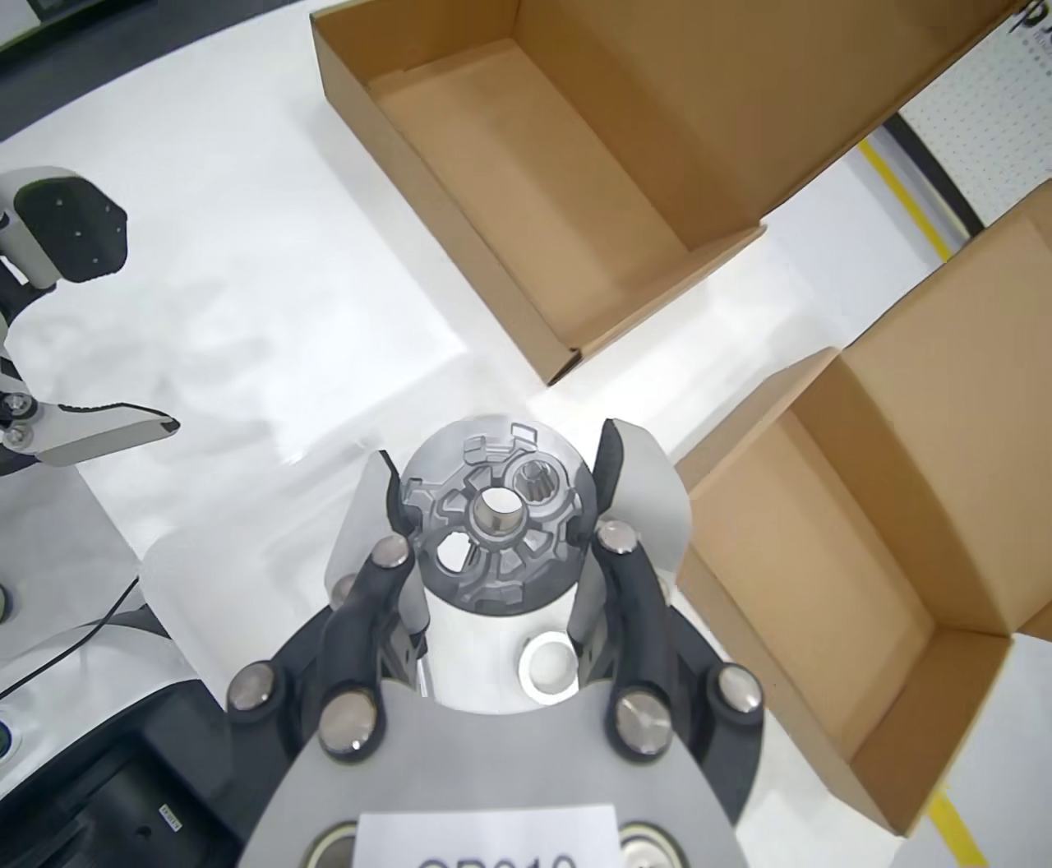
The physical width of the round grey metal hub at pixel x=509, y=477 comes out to 1.9 inches.
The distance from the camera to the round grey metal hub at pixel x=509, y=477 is 4.1 inches.
